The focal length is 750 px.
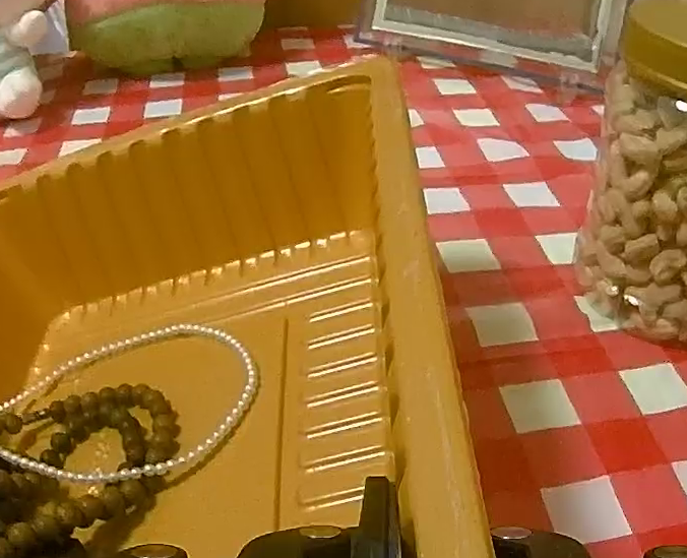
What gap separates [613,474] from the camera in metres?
0.26

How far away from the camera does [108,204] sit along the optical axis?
11.00 inches

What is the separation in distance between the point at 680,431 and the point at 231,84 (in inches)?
16.18

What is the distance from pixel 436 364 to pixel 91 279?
0.646 feet

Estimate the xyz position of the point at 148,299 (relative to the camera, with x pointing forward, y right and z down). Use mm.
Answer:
(292, -76, 7)

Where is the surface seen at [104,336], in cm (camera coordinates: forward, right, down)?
(27.9, -9.1, 2.1)

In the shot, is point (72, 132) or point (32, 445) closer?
point (32, 445)

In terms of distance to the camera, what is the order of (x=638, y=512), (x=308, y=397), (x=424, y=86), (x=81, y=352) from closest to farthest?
(x=308, y=397) < (x=638, y=512) < (x=81, y=352) < (x=424, y=86)

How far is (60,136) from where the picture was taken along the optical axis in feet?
1.62

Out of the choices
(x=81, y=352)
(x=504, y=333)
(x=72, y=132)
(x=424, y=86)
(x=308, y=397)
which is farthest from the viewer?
(x=424, y=86)

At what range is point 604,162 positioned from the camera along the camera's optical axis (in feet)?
1.03

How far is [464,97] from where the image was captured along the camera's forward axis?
531mm

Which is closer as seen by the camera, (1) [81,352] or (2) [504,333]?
(1) [81,352]

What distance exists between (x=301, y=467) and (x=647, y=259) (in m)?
0.18

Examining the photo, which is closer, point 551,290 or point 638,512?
point 638,512

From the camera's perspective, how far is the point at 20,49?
1.627 feet

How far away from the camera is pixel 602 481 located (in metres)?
0.25

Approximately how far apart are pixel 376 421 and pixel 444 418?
0.277 ft

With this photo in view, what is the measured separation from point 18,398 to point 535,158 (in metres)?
0.33

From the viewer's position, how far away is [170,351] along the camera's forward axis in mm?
262

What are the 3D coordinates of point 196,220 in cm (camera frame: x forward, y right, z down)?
(28.5, -5.6, -2.2)

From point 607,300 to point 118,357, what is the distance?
20.9 centimetres

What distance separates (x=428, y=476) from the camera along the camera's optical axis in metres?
0.11
